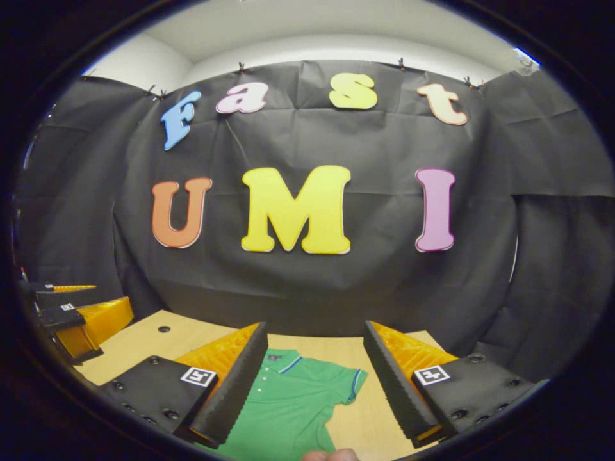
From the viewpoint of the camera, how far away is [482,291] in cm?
53.9

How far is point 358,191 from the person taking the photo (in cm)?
62.1

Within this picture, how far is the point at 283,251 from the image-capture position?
642 millimetres

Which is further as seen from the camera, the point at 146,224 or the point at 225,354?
the point at 146,224

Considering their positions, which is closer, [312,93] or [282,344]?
[282,344]

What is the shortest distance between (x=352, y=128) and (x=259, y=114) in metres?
0.373

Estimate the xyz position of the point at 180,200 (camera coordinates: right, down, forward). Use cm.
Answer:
(-49.1, -13.7, 68.2)

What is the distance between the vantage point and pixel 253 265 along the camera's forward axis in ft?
2.118

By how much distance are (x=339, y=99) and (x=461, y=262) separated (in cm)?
84.1

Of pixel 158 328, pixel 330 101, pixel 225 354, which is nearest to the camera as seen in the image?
pixel 225 354

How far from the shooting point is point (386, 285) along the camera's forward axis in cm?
60.7

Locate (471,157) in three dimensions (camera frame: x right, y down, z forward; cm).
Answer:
(63.7, -33.3, 55.9)

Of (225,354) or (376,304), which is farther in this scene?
(376,304)

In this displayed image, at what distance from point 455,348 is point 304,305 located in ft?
2.329

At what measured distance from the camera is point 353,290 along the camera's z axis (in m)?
0.617

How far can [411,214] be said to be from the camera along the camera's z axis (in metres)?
0.589

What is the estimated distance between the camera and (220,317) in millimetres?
670

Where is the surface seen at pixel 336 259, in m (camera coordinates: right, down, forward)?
(0.087, 0.101, 0.622)

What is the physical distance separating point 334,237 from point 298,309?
11.71 inches

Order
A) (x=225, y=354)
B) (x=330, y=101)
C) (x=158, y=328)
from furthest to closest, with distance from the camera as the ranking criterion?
(x=330, y=101) → (x=158, y=328) → (x=225, y=354)

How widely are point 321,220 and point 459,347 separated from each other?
0.862 meters

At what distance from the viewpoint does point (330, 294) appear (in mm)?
626

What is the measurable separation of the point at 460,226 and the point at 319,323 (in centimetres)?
61.6
